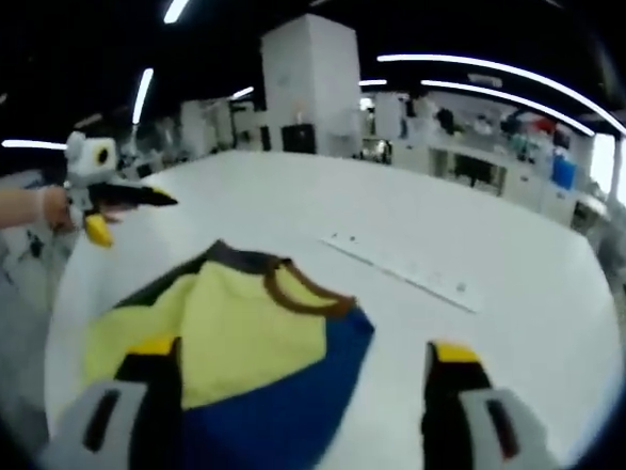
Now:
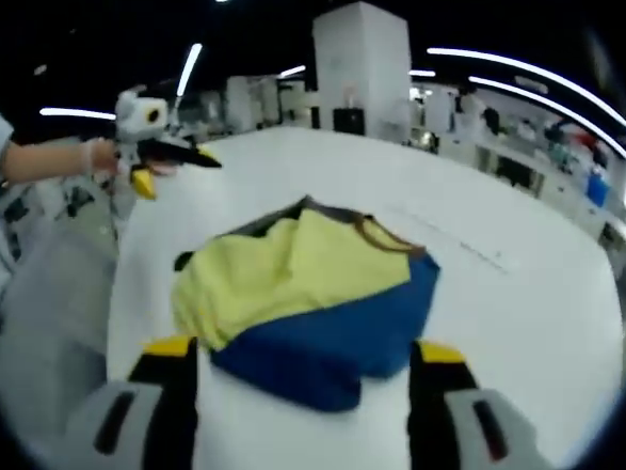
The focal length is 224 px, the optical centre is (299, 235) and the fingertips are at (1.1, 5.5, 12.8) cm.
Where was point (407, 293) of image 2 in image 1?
[323, 373]
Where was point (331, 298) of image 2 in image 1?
[221, 391]
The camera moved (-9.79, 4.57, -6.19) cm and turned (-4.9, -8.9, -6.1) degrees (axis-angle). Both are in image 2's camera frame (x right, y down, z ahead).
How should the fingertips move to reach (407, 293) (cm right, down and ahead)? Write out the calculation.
Match in image 1: (323, 373)
Lens distortion: too large to triangulate
Estimated depth: about 24.5 cm
Right of the camera: about 13.2 cm
Down from the camera: about 7.0 cm
From the fingertips = (right, down, depth) - fingertips = (13.2, 7.0, 24.5) - (1.1, 5.5, 12.8) = (12.1, 1.5, 11.7) cm
Between the fingers? no
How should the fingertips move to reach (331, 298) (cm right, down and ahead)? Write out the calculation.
Match in image 1: (221, 391)
Lens distortion: too large to triangulate
Estimated depth: about 25.0 cm
Right of the camera: about 3.6 cm
Down from the camera: about 7.3 cm
From the fingertips = (right, down, depth) - fingertips = (3.6, 7.3, 25.0) - (1.1, 5.5, 12.8) = (2.5, 1.8, 12.2) cm
Between the fingers? no
